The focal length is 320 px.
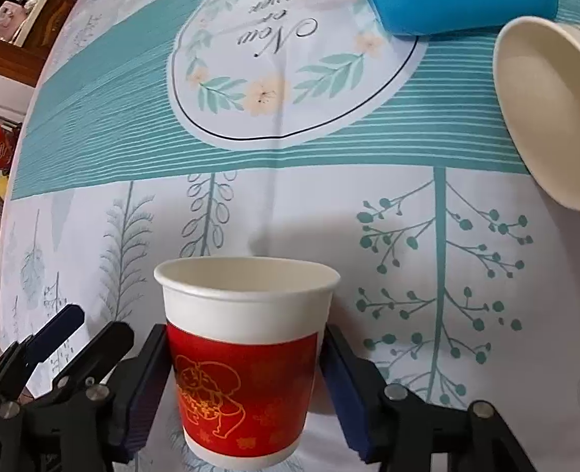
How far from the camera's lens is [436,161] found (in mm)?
132

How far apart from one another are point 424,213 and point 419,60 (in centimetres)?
8.3

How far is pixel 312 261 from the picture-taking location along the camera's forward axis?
15.1 cm

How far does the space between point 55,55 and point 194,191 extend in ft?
1.76

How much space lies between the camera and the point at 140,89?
0.23m

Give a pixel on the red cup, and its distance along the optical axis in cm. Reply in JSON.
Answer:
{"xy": [246, 356], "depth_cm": 8.7}

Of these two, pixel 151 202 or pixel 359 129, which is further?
pixel 151 202

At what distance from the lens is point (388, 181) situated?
141 millimetres

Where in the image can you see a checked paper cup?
(576,108)

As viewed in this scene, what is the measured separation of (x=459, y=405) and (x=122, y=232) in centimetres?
23.8

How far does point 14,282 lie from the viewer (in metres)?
0.32

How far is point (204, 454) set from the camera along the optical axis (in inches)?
3.82

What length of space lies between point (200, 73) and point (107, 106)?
0.407 ft

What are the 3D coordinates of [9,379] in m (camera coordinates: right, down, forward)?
(-0.179, 0.094, 0.128)

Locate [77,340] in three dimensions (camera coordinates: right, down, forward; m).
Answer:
(-0.190, 0.095, 0.227)

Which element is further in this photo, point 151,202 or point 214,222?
point 151,202

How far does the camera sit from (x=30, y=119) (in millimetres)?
384

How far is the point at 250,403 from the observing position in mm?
91

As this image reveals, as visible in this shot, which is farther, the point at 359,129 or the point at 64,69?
the point at 64,69
